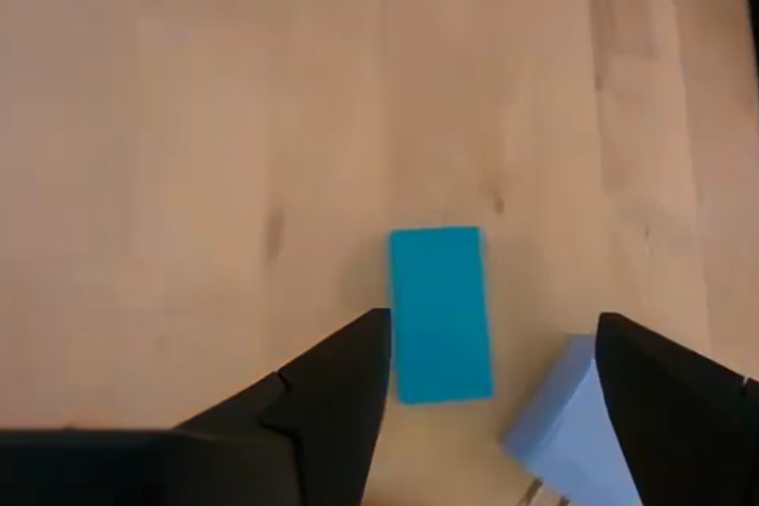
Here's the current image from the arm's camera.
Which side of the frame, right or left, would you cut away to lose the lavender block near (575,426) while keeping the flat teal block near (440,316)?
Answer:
right
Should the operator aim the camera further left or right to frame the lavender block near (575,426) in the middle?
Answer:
right
